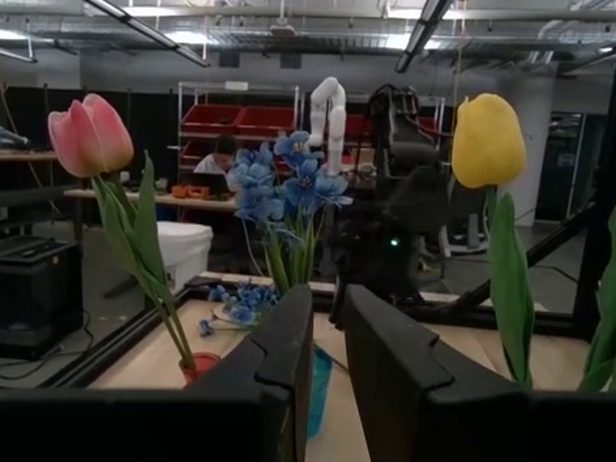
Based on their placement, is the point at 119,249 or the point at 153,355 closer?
the point at 119,249

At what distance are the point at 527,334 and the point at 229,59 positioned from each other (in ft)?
16.75

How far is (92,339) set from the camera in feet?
7.48

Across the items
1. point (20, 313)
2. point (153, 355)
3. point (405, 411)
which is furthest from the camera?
point (20, 313)

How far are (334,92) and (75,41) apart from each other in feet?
12.13

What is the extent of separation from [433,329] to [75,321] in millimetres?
2266

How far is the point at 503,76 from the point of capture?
4898 millimetres

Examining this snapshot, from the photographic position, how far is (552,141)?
4972mm

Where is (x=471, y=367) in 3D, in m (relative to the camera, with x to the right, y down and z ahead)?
(0.025, 0.021, 0.066)

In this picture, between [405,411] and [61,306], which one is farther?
[61,306]

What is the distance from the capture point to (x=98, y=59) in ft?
15.39

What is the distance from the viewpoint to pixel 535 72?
4.91 m

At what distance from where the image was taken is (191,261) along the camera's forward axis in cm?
255.4

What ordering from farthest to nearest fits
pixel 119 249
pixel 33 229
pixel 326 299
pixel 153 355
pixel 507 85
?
pixel 507 85, pixel 33 229, pixel 326 299, pixel 153 355, pixel 119 249

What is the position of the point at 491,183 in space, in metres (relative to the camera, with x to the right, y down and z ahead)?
(0.090, -0.023, 0.211)

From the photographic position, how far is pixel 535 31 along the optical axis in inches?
168.06

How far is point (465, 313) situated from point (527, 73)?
5102mm

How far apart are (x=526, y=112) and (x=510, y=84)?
0.38 meters

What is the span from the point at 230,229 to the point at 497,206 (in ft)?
10.23

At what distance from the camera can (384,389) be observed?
0.07 m

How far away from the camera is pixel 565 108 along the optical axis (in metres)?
4.95

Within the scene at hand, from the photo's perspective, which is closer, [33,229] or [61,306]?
[61,306]

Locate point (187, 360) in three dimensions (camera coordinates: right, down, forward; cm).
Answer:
(-10.4, 11.2, 36.0)
